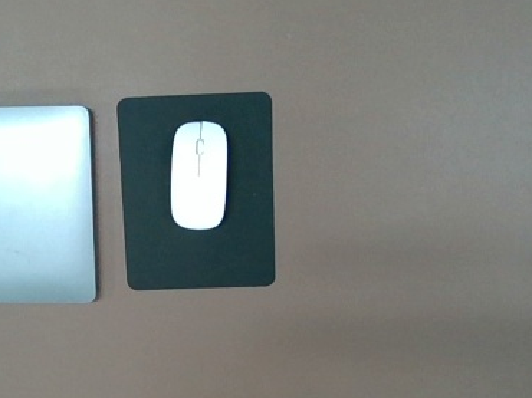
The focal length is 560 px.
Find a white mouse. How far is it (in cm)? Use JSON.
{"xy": [200, 142], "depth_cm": 58.3}
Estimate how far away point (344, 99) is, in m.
0.587
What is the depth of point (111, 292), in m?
0.625
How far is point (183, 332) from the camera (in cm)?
63.2
